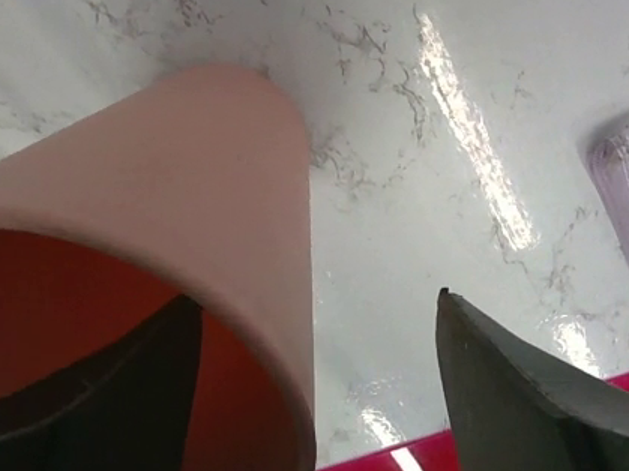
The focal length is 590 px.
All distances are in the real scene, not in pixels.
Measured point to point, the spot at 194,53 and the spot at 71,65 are 42 millimetres apart.
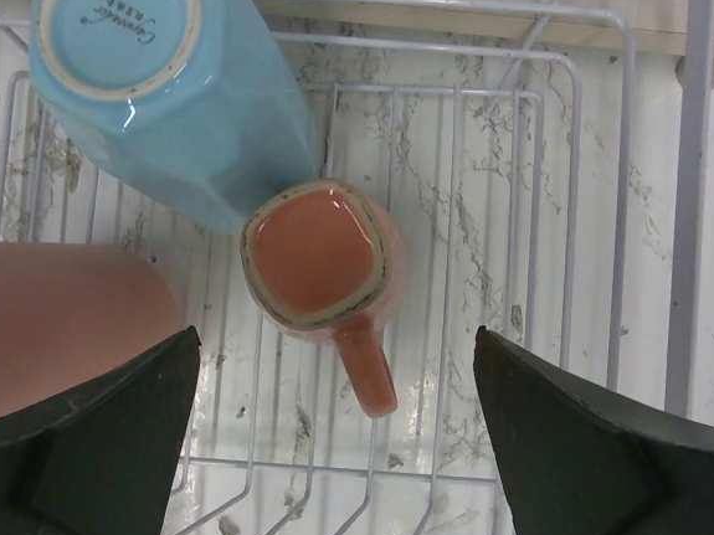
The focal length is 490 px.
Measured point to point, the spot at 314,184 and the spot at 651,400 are 225 millimetres apart.
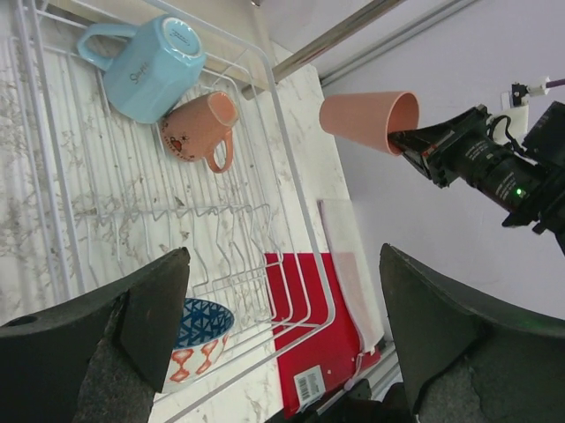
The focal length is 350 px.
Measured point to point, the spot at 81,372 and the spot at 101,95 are 422 millimetres apart.
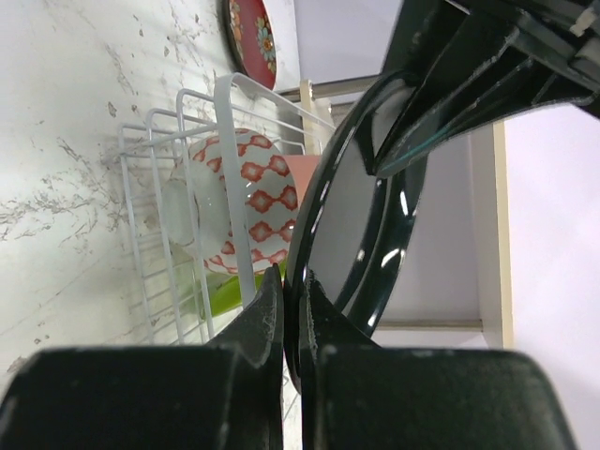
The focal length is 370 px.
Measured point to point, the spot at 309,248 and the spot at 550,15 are 118 millimetres apart.
